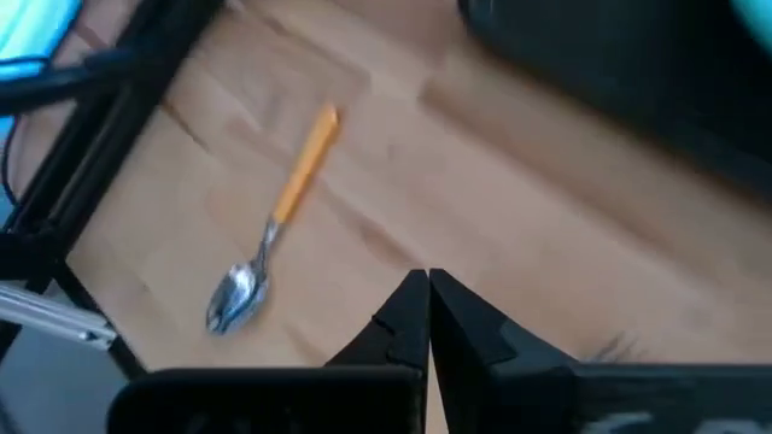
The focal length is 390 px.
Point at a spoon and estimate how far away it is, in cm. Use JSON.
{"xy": [237, 300], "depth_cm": 30.7}
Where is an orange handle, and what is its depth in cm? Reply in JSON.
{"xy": [322, 134], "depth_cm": 31.1}
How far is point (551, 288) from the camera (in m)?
0.245
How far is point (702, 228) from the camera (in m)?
0.221
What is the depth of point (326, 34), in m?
0.324
